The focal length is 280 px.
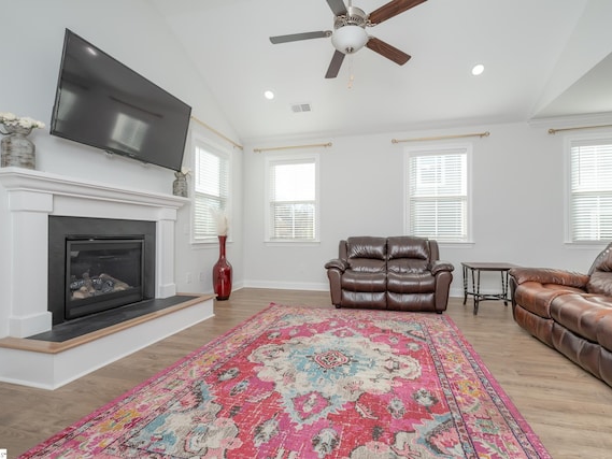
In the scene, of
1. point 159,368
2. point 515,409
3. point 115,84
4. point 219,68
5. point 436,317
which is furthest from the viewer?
point 219,68

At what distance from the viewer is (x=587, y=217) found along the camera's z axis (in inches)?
156

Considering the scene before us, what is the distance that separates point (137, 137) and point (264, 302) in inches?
101

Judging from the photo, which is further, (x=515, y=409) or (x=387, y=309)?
(x=387, y=309)

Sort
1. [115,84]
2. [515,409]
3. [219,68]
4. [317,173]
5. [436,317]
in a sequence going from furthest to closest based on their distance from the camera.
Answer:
[317,173] → [219,68] → [436,317] → [115,84] → [515,409]

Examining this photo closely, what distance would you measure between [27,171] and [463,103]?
4933 mm

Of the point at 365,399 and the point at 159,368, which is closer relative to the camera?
the point at 365,399

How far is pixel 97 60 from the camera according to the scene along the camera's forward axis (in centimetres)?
248

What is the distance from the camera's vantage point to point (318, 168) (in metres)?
5.06

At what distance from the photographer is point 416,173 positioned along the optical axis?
4.65 meters

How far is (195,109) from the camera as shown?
13.4ft

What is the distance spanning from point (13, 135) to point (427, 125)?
482cm

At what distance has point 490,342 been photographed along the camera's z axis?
2.56m

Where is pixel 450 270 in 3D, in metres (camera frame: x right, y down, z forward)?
(1.81, 0.51, 3.44)

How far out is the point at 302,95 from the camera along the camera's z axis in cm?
429

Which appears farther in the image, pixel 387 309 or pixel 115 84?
pixel 387 309

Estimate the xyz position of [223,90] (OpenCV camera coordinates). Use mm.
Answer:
(-1251, -2125, 4411)

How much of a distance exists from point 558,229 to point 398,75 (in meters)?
3.30

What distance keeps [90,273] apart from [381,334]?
2817 mm

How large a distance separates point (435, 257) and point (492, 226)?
1.17m

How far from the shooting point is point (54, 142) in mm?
2463

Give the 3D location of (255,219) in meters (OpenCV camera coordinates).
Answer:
(-0.94, -0.18, 5.41)

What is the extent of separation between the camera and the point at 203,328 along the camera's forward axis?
3063 millimetres
